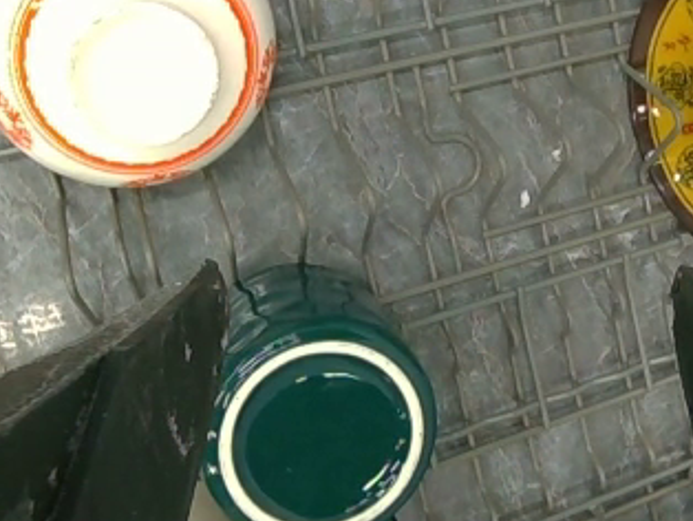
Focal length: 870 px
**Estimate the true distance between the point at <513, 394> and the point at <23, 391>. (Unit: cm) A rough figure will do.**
35

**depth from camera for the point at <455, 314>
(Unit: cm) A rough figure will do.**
40

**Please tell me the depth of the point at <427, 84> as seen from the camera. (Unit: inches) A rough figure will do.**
15

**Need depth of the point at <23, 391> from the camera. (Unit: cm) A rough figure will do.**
10

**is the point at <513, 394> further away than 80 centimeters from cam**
no

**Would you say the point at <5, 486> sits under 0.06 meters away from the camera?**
no

